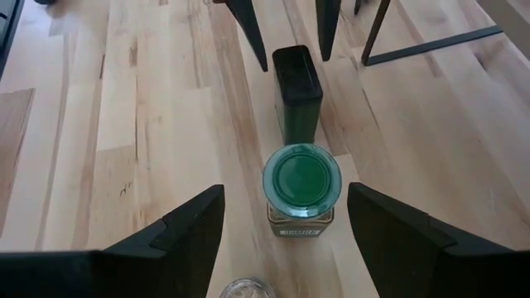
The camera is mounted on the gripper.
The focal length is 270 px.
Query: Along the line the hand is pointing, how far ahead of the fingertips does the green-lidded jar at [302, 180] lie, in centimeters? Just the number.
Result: 4.2
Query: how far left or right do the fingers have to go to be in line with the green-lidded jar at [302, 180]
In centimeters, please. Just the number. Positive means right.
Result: 1.2
